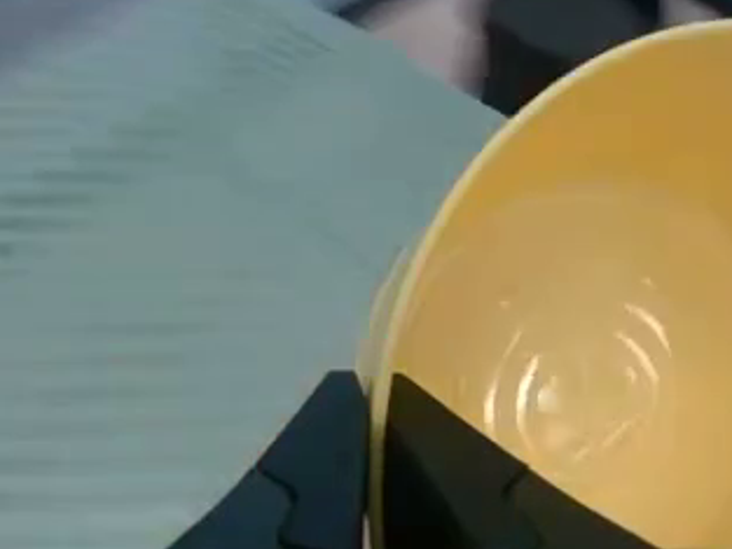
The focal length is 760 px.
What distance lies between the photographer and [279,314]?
1.379ft

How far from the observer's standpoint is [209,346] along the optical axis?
40.2cm

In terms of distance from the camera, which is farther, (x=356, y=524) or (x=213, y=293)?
(x=213, y=293)

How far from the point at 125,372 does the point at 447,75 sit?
32.0 centimetres

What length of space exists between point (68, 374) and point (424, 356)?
0.976 feet

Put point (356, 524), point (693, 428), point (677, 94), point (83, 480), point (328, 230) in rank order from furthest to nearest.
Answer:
1. point (328, 230)
2. point (83, 480)
3. point (693, 428)
4. point (677, 94)
5. point (356, 524)

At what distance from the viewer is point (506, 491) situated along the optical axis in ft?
0.23

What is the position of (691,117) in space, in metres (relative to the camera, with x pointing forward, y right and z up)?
(0.136, 0.056, 0.027)

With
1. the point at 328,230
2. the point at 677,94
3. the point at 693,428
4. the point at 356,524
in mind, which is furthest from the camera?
the point at 328,230

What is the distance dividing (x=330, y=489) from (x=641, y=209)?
10.0cm

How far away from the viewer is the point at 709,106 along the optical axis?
0.441ft

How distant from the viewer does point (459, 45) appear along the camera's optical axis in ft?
1.93

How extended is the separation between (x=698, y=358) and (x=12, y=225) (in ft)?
1.24

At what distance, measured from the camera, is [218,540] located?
2.39 inches

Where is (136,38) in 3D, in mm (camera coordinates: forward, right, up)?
(522, -162, 166)

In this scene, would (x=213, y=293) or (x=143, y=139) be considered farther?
(x=143, y=139)

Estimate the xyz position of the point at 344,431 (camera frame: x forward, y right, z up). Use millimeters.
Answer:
(85, -3, -18)

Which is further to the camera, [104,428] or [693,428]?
[104,428]

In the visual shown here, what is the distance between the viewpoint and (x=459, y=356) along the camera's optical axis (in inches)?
5.41

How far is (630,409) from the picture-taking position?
0.15 metres

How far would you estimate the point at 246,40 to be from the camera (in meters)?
0.54

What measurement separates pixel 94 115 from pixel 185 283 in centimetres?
14.2

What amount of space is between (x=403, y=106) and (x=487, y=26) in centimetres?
7.5
